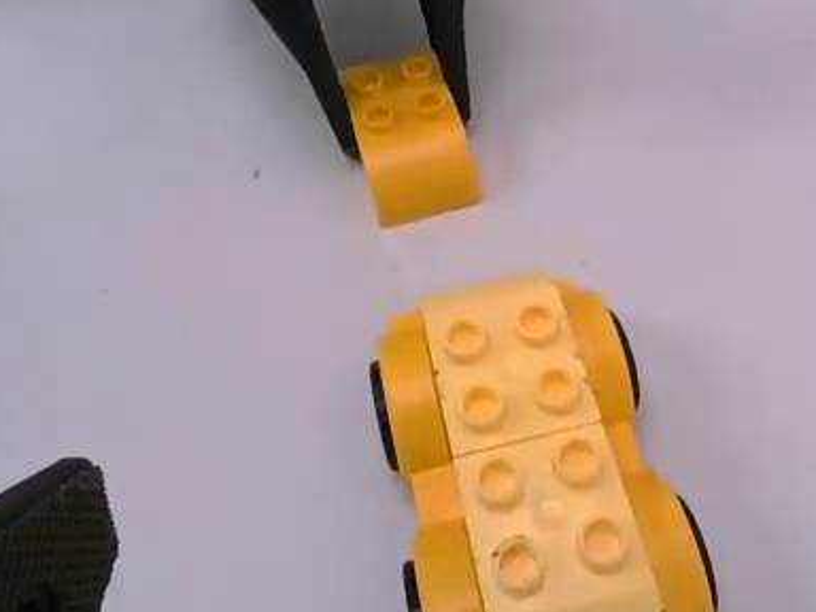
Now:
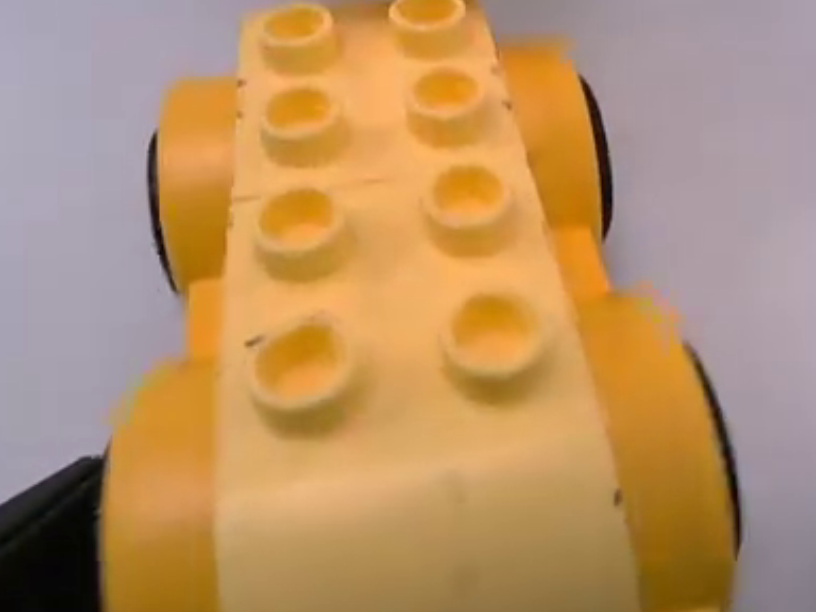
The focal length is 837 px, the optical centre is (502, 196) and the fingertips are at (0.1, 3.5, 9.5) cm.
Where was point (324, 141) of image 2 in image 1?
[496, 422]
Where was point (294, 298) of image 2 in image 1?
[502, 521]
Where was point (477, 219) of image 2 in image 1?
[585, 475]
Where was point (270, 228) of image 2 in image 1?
[485, 484]
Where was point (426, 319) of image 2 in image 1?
[567, 529]
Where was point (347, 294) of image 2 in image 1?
[526, 516]
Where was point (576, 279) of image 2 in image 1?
[627, 469]
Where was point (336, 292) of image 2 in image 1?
[521, 515]
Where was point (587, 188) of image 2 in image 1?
[625, 398]
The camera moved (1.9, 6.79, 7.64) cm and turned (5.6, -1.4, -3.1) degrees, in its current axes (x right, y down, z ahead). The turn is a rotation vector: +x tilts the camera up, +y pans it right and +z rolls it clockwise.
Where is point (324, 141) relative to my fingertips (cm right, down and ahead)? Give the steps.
Same point in image 1: (496, 422)
Lens distortion: small
Corrected for the turn = (496, 422) rotated by (-5.6, 1.4, 3.1) degrees = (502, 512)
Parallax in y = 512 - 141 = 371 px
Pixels from centre = 512 - 196 = 316 px
Depth = (focal length · move down - pixels from centre · move ahead) / parallax = (837 · 6.79 - 316 · 7.64) / 371 = (5683.23 - 2414.24) / 371 = 3268.99 / 371 = 8.8 cm
Right of the camera = (x - centre x) · depth / focal length = (324 - 502) · 8.8 / 837 = -1.9 cm
Down from the camera = (y - centre y) · depth / focal length = (141 - 196) · 8.8 / 837 = -0.6 cm
Offset = (right, down, depth) - fingertips = (-1.9, -0.6, 8.8) - (0.1, 3.5, 9.5) = (-2.0, -4.1, -0.7) cm
Between the fingers? no
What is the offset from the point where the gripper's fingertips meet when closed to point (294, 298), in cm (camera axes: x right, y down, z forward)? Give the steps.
Same point in image 1: (502, 521)
Lens distortion: small
Corrected for the turn = (502, 521) rotated by (-5.6, 1.4, 3.1) degrees = (502, 619)
Parallax in y = 619 - 298 = 321 px
Pixels from centre = 619 - 196 = 423 px
Depth = (focal length · move down - pixels from centre · move ahead) / parallax = (837 · 6.79 - 423 · 7.64) / 321 = (5683.23 - 3231.72) / 321 = 2451.51 / 321 = 7.6 cm
Right of the camera = (x - centre x) · depth / focal length = (294 - 502) · 7.6 / 837 = -1.9 cm
Down from the camera = (y - centre y) · depth / focal length = (298 - 196) · 7.6 / 837 = 0.9 cm
Offset = (right, down, depth) - fingertips = (-1.9, 0.9, 7.6) - (0.1, 3.5, 9.5) = (-2.0, -2.6, -1.9) cm
Between the fingers? no
